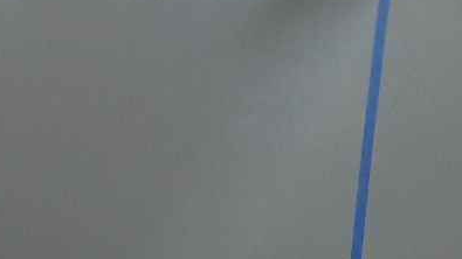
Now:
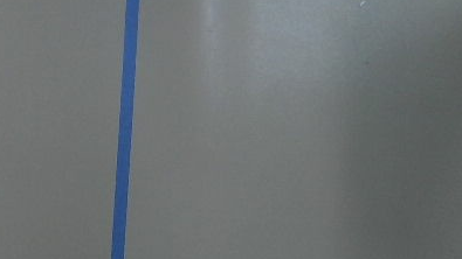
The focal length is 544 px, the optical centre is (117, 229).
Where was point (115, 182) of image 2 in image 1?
out of view
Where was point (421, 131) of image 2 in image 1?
[207, 74]
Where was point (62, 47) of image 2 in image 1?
out of view
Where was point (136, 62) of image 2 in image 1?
out of view
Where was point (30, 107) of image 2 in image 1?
out of view
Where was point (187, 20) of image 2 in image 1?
out of view
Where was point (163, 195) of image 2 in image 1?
out of view
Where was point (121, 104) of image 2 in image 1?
out of view
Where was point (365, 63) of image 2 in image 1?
out of view
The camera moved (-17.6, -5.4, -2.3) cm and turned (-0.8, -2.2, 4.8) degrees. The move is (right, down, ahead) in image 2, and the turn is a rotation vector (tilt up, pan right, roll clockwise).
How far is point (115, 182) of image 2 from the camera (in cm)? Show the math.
In image 1: out of view, so can't triangulate
Depth ~ 41.7 cm
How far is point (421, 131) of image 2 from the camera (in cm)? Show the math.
In image 1: (207, 74)
Lens distortion: small
Without the rotation = (207, 74) rotated by (0.8, 2.2, -4.8) degrees = (215, 57)
Parallax in x = 215 - 421 = -206 px
Pixels from centre = 215 - 117 = 98 px
Depth = (focal length * move right - pixels from centre * move ahead) / parallax = (544 * (-17.6) - 98 * (-2.3)) / (-206) = (-9574.4 - (-225.4)) / (-206) = -9349 / (-206) = 45.4 cm
